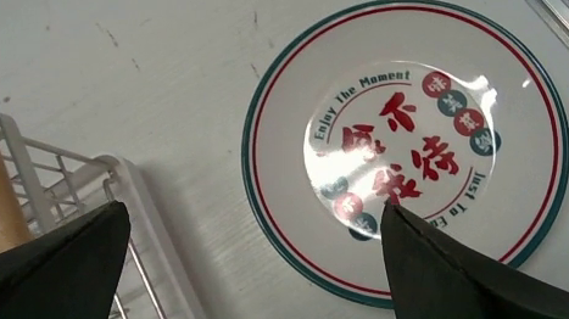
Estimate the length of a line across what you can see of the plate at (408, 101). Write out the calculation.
Real span ≈ 21.6 cm
Opposite edges: (248, 197), (558, 96)
Span in the image = sqrt((558 - 248)^2 + (197 - 96)^2) = 326 px
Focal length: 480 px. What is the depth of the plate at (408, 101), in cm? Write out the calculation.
Depth = focal length * real span / span in the image = 480 * 21.6 / 326 = 31.8 cm
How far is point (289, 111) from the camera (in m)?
0.349
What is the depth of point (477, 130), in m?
0.321
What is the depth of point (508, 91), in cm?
31.9
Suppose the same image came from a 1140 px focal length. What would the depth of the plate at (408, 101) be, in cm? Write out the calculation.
Depth = focal length * real span / span in the image = 1140 * 21.6 / 326 = 75.5 cm
